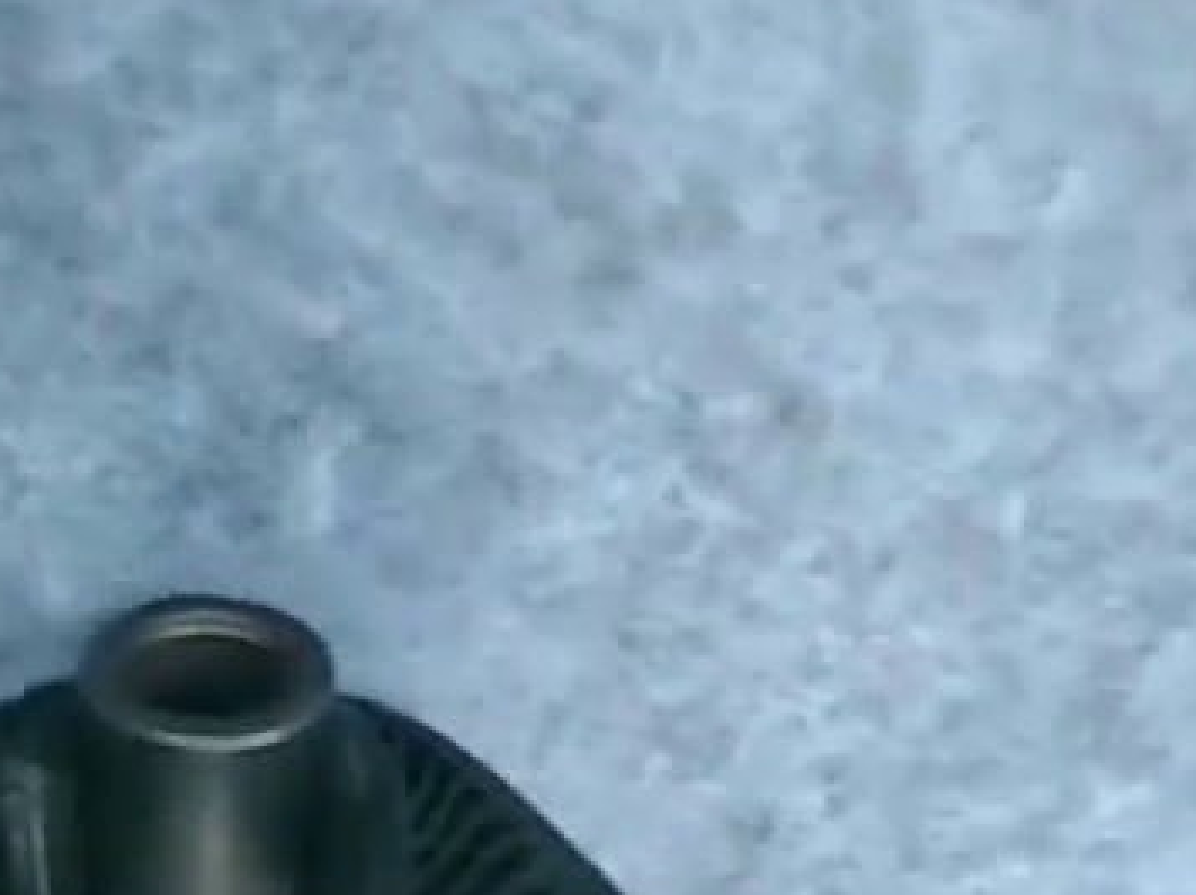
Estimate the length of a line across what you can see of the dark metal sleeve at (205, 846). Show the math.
True span ≈ 1.7 cm
Endpoints: (80, 839), (309, 852)
Span in the image = √((309 - 80)² + (852 - 839)²) = 229 px
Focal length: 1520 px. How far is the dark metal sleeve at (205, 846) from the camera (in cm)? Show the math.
Distance from the camera = focal length × true span / span in the image = 1520 × 1.7 / 229 = 11.3 cm
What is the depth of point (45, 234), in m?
0.103
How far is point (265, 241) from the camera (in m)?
0.103
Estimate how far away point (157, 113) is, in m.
0.100
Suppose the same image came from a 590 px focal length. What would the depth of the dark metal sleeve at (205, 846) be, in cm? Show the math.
Distance from the camera = focal length × true span / span in the image = 590 × 1.7 / 229 = 4.4 cm
